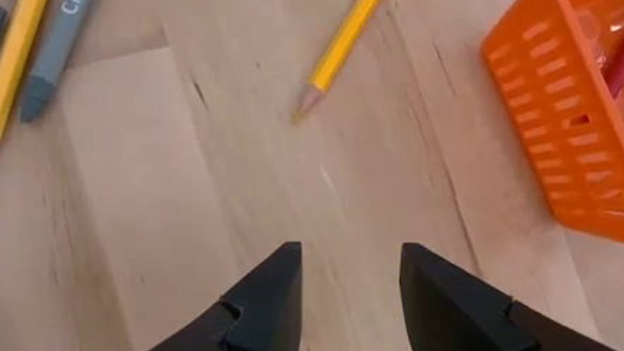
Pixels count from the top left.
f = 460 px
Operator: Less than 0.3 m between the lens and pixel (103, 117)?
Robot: Yes.
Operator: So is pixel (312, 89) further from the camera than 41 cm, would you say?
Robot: No.
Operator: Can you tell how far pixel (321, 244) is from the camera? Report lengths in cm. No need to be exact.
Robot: 17 cm.
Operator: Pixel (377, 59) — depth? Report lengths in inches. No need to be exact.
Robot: 7 in.
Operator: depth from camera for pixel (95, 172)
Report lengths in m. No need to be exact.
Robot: 0.15 m.
